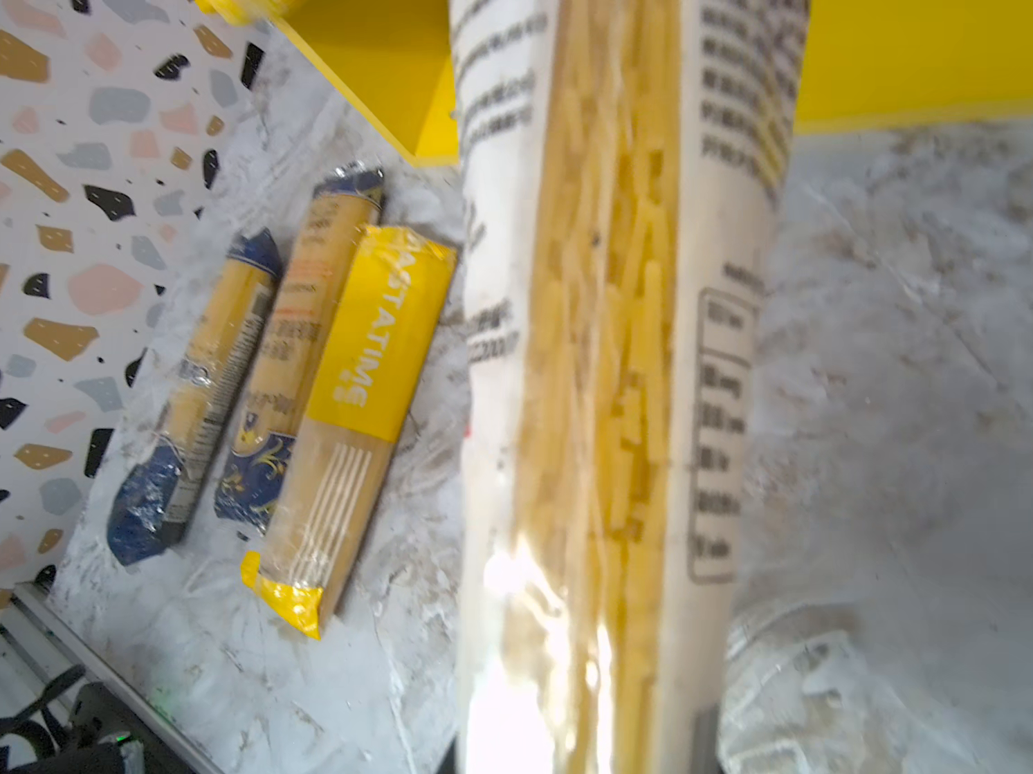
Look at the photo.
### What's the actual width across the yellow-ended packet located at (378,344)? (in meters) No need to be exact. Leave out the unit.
0.07

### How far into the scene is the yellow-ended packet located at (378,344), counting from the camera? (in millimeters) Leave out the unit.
332

